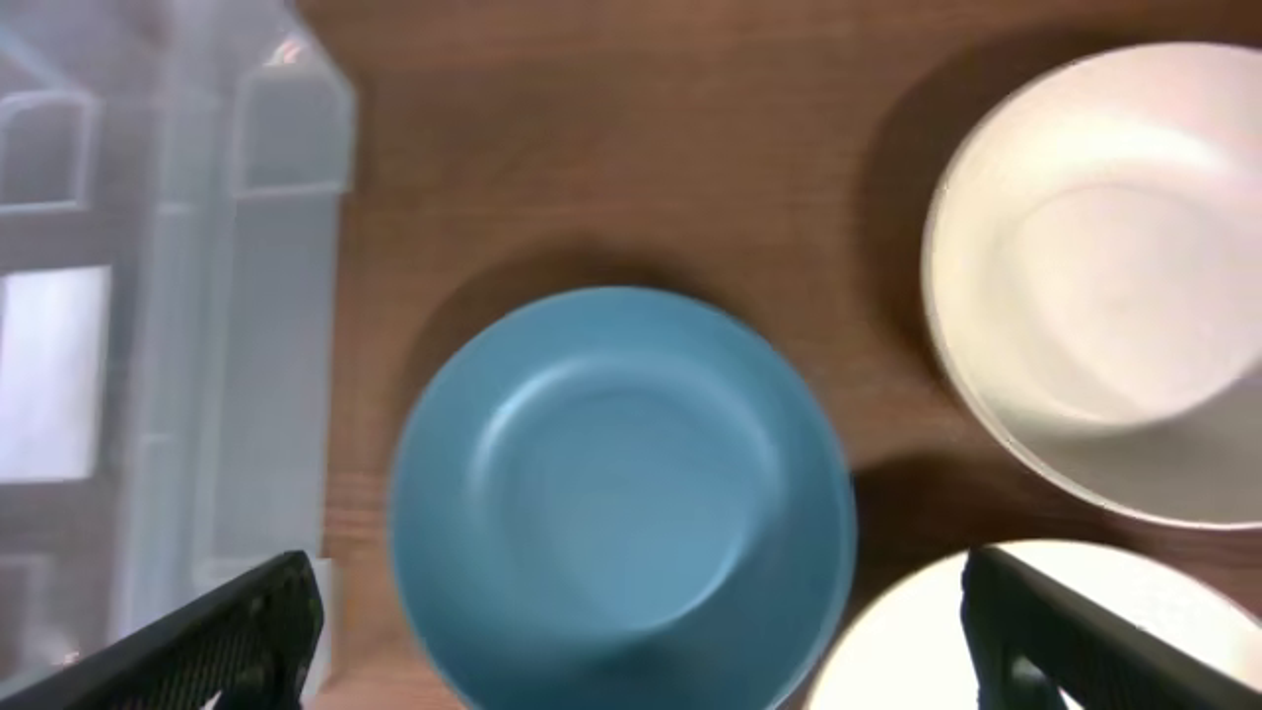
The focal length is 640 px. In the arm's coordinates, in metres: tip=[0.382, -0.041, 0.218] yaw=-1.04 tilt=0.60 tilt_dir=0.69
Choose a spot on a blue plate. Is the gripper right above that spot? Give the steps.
Blue plate: at (624, 501)
Where the gripper would land: (677, 498)
Error right in the image ≈ -0.027 m
Error up in the image ≈ -0.002 m
Image right, in the arm's axes = (cos(yaw), sin(yaw)) = (cos(-1.04), sin(-1.04)) = (0.506, -0.862)
Image up, in the arm's axes = (-sin(yaw), cos(yaw)) = (0.862, 0.506)
Move = error right × image right + error up × image up = -0.027 × (0.506, -0.862) + (-0.002) × (0.862, 0.506) = (-0.015, 0.022) m
Goal = tip + move = (0.382, -0.041) + (-0.015, 0.022) = (0.367, -0.019) m
Length of the move = √((-0.015)² + 0.022²) = 0.027 m
Lined up (within 0.02 m)? 0.027 ≥ 0.02, so no
